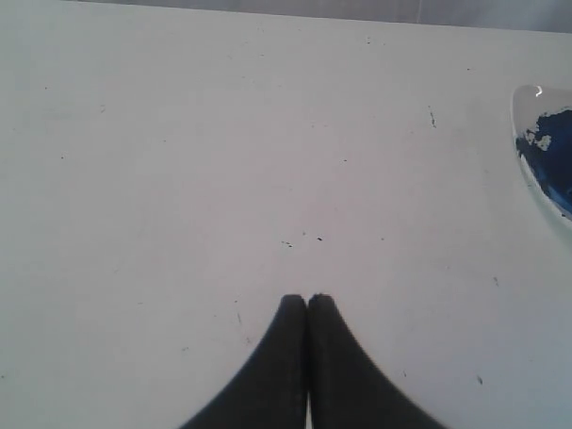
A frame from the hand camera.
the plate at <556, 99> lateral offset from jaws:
right by 24.5 centimetres
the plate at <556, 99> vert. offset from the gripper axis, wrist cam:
up by 0.9 centimetres
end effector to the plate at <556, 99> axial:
35.8 centimetres
